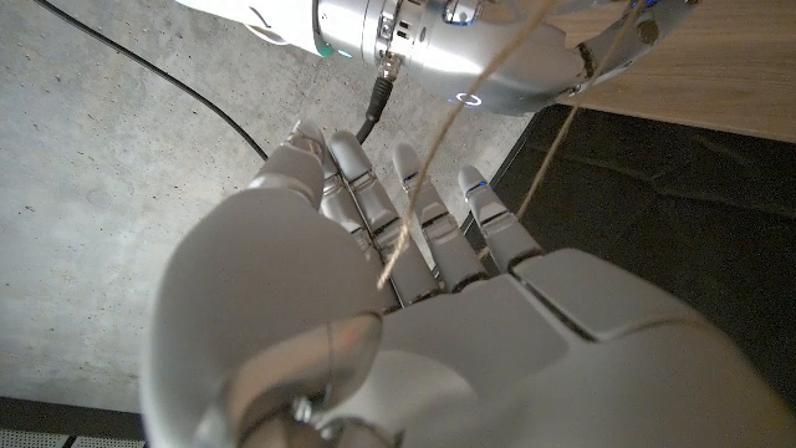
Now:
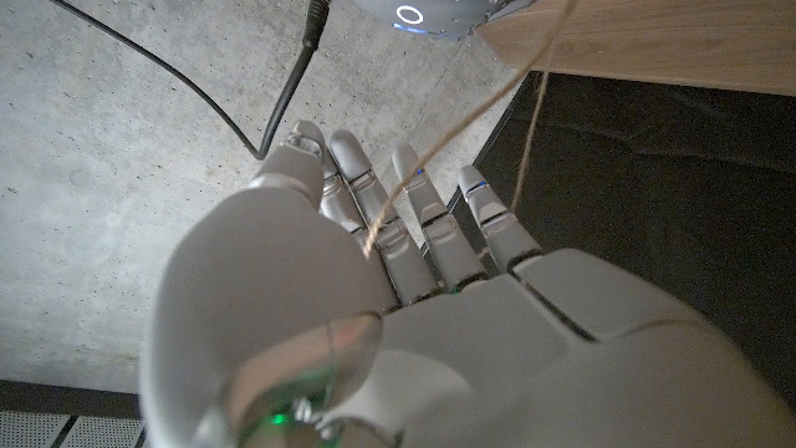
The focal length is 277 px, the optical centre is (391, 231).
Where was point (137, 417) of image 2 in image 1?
[137, 437]
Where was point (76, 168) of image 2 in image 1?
[94, 187]
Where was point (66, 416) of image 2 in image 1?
[65, 436]
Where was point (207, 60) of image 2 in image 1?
[229, 86]
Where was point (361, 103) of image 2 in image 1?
[377, 129]
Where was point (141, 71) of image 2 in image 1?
[164, 95]
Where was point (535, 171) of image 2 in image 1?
[551, 202]
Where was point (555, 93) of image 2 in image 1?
[571, 126]
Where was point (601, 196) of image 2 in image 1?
[623, 234]
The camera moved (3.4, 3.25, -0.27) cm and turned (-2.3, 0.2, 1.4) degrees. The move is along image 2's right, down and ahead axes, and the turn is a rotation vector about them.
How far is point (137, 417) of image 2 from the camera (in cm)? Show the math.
Same point in image 1: (137, 437)
Lens distortion: small, but non-square pixels can throw off triangulation
Depth by eye ≈ 97.6 cm
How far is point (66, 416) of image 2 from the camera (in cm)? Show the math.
Same point in image 1: (65, 436)
Lens distortion: small, but non-square pixels can throw off triangulation
Depth by eye ≈ 88.5 cm
